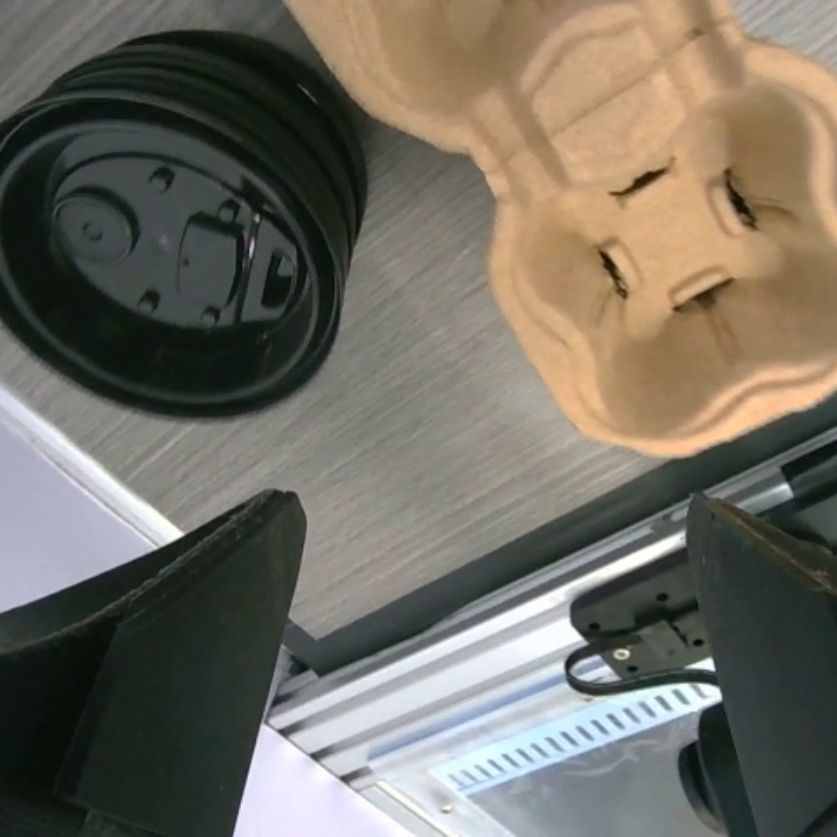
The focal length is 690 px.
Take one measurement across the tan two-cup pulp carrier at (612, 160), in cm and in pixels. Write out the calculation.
True size ≈ 8.3 cm
Edges: (491, 243), (780, 47)
Size in the image = √((780 − 491)² + (243 − 47)²) = 349 px
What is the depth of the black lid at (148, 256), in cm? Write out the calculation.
True size ≈ 10.4 cm
Edges: (116, 398), (199, 34)
Size in the image = √((199 − 116)² + (398 − 34)²) = 373 px
Depth = focal length × true size ÷ size in the image = 690 × 10.4 ÷ 373 = 19.2 cm
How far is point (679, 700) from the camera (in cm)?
39.9
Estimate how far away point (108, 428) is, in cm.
31.6
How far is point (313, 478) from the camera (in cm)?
32.7
